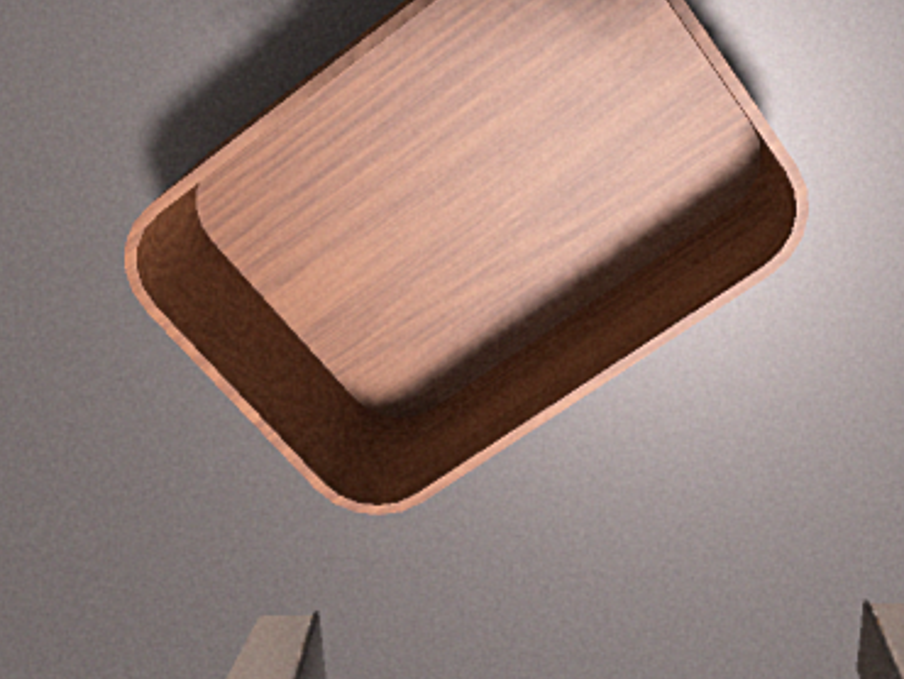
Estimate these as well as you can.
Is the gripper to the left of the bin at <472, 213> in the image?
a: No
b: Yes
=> a
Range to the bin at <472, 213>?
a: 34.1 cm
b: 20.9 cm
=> a
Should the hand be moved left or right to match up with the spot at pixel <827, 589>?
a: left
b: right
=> b
